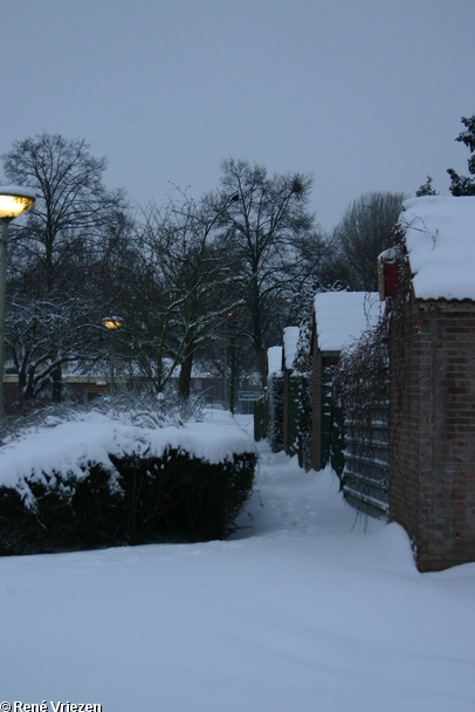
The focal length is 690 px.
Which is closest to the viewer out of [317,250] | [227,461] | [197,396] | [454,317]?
[454,317]

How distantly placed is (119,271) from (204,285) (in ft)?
11.1

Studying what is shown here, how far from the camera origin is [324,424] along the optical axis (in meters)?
12.1

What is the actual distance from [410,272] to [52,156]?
22992 mm

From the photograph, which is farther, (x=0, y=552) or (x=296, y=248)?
(x=296, y=248)

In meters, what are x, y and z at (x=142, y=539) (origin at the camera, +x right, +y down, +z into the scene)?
(-1.02, 1.96, 7.36)

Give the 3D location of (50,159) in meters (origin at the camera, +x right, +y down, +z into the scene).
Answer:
(-7.17, -7.53, 26.40)

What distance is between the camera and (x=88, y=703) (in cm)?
333

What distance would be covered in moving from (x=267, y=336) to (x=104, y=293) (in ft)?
61.7

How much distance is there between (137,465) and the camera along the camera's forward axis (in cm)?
687

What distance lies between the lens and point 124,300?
581 inches

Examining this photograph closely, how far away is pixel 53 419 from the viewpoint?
7.87m

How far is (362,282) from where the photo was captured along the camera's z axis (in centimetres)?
3543

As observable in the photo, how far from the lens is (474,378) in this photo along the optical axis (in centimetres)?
601

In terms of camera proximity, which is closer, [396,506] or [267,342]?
[396,506]

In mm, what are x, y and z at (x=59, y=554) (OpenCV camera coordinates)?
(-1657, 1841, 6387)

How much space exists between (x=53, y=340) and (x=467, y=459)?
15.7 metres

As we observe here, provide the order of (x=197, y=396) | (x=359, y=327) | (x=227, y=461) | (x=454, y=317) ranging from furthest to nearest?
(x=359, y=327) > (x=197, y=396) > (x=227, y=461) > (x=454, y=317)

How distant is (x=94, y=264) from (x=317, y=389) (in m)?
12.7

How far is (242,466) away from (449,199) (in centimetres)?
350

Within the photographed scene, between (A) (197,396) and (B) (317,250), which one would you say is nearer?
(A) (197,396)

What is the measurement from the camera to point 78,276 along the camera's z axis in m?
21.9

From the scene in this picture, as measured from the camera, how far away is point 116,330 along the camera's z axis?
14.6 meters
